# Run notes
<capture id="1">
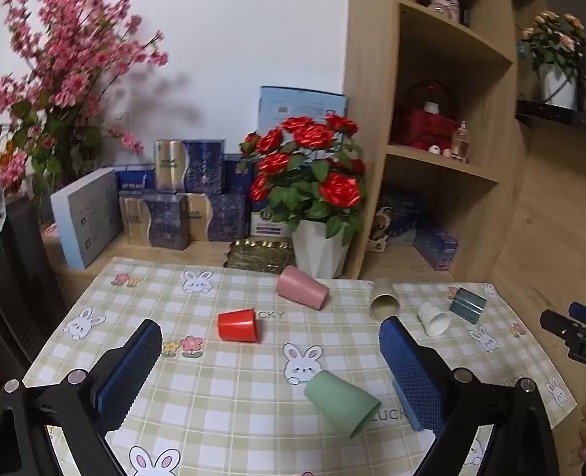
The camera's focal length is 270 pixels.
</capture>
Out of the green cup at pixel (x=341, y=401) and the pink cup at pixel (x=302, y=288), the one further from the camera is the pink cup.
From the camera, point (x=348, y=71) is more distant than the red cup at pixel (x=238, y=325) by 30.7 cm.
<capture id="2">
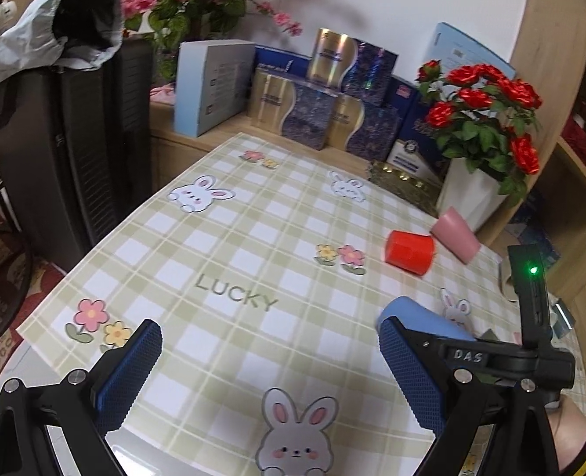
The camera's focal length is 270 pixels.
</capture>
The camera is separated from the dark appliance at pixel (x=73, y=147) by 36.2 cm.
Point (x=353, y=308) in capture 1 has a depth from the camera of 60.3 cm.
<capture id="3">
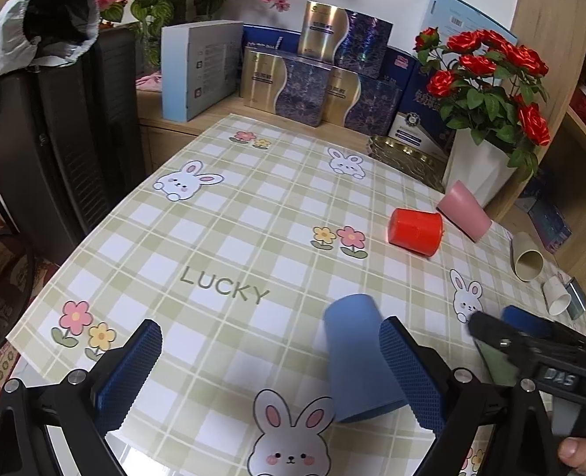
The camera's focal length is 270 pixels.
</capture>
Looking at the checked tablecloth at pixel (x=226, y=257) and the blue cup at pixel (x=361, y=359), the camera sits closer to the blue cup.
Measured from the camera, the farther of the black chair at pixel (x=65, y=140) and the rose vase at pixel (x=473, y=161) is the rose vase.
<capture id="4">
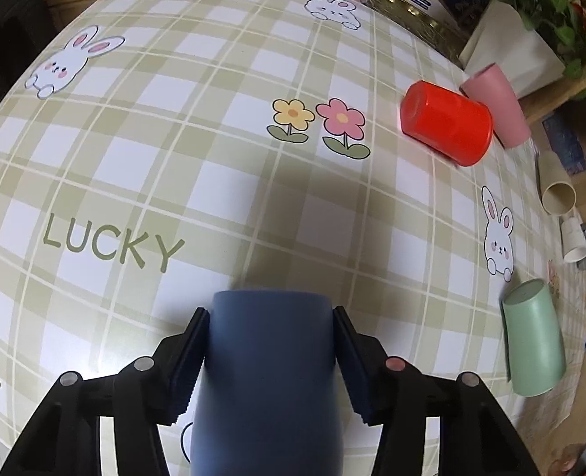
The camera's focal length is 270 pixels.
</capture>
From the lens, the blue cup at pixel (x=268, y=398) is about 8.1 cm away.
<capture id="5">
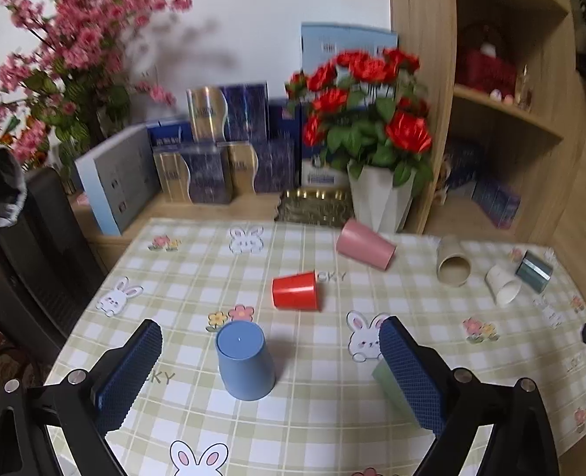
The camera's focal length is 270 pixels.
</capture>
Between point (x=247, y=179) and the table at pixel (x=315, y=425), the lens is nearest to the table at pixel (x=315, y=425).
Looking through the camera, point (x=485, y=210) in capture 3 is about 54.9 cm away.
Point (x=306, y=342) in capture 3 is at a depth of 24.9 cm.
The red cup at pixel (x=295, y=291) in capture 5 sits 39.7 cm from the camera.
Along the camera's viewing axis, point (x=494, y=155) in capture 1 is 63.1 cm out.
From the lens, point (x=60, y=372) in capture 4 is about 9.8 cm away.
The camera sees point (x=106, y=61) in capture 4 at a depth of 14.7 cm.
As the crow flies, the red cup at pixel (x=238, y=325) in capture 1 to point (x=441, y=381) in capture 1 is 41.7 cm.
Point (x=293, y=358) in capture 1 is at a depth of 45.2 cm.
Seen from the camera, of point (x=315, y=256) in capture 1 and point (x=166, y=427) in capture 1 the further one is point (x=315, y=256) in capture 1.
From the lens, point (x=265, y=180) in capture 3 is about 40.7 cm away.
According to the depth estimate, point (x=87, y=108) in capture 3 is 36.7 cm from the camera.
